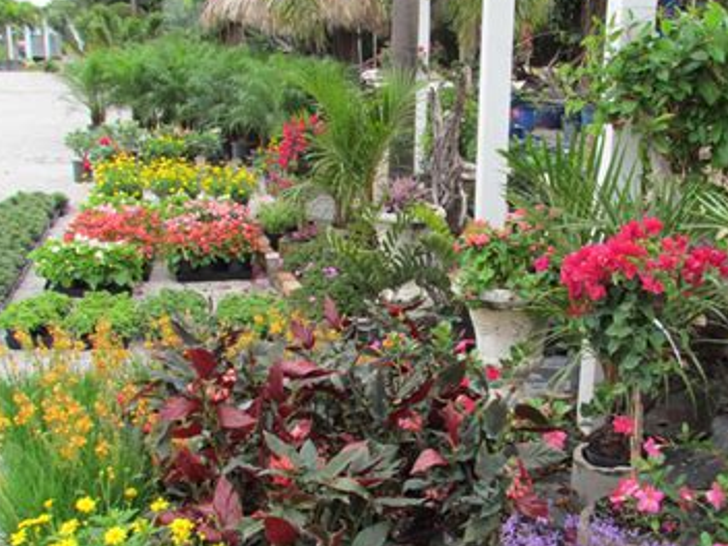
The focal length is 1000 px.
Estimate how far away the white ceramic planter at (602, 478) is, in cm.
353.7
